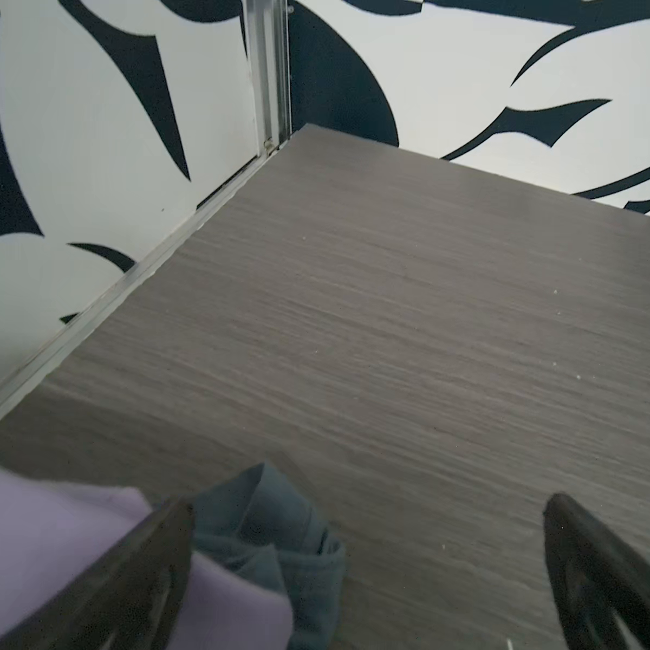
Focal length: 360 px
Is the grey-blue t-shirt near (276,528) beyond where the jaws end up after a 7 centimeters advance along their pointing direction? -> No.
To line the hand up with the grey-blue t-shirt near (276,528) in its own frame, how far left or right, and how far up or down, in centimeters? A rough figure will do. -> 3 left, 5 down
